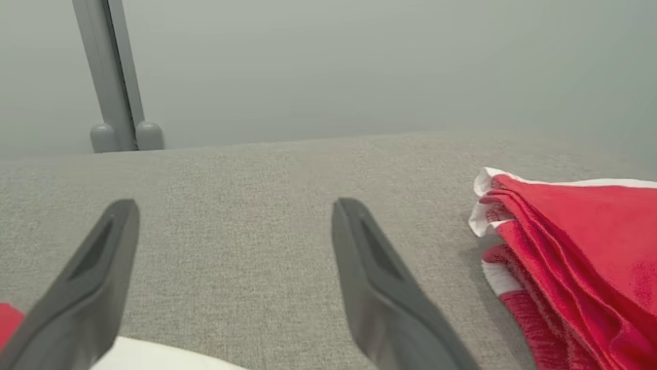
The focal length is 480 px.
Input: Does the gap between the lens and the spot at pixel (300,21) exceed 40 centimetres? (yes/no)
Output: Yes.
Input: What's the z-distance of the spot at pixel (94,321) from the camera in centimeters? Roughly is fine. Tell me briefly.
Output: Around 7 centimetres.
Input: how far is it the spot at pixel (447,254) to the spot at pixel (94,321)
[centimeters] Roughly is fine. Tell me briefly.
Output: Looks like 25 centimetres.
